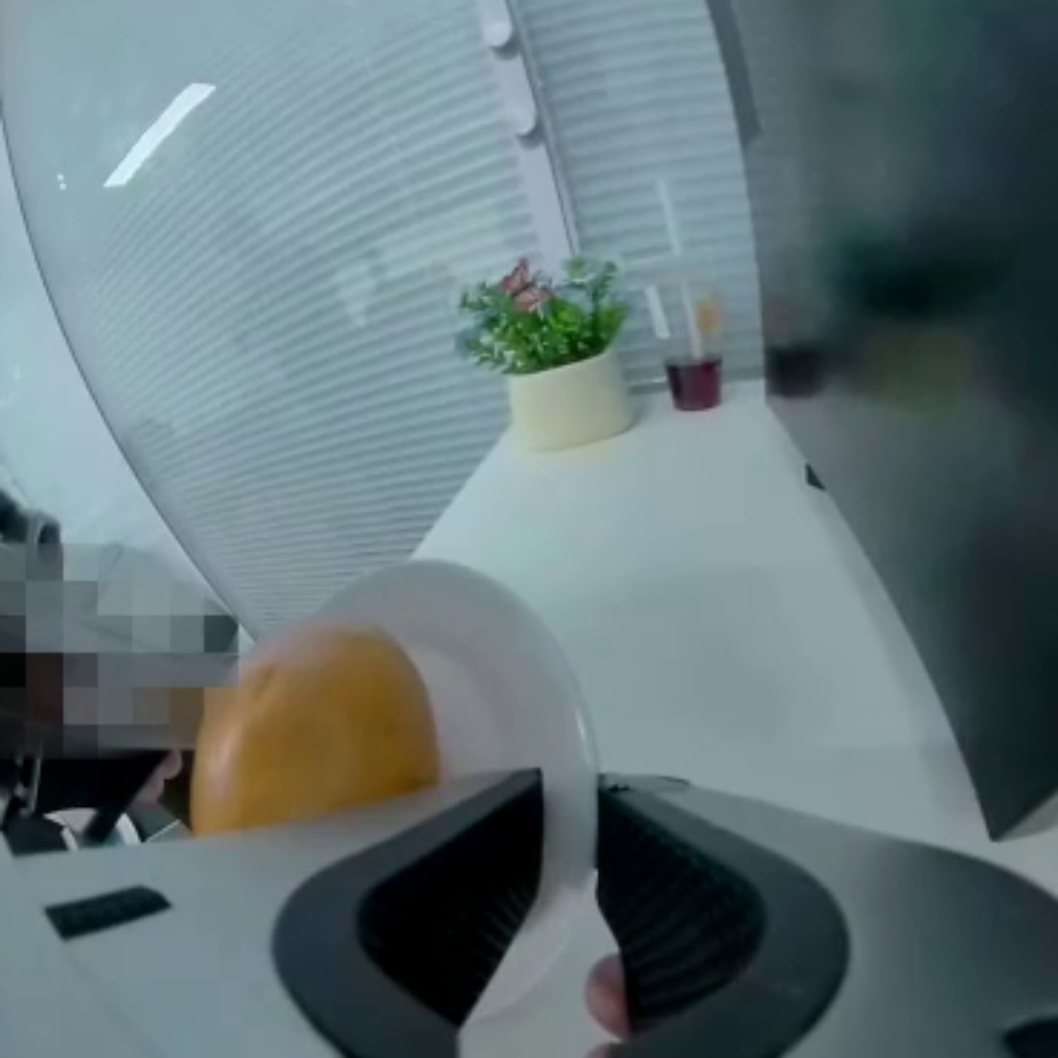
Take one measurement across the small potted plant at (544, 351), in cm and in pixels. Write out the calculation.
Physical span ~ 16.2 cm
Endpoints: (540, 273), (549, 448)
Span in the image = sqrt((549 - 540)**2 + (448 - 273)**2) = 175 px
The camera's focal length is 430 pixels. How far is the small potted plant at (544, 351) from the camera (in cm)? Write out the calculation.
Depth = focal length * physical span / span in the image = 430 * 16.2 / 175 = 39.8 cm
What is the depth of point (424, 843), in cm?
6.5
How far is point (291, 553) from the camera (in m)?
0.84
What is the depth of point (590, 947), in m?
0.10
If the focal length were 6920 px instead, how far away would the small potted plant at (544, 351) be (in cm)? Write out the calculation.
Depth = focal length * physical span / span in the image = 6920 * 16.2 / 175 = 640.6 cm
